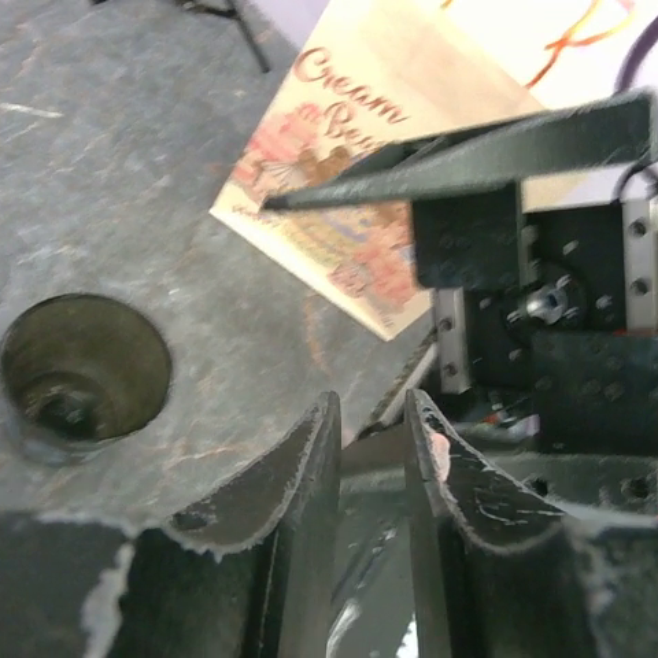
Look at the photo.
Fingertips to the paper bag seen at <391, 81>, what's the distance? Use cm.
32.2
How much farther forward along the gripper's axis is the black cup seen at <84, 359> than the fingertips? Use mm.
149
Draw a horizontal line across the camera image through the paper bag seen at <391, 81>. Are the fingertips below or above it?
below
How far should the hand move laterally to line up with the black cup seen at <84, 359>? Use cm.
left 18.8
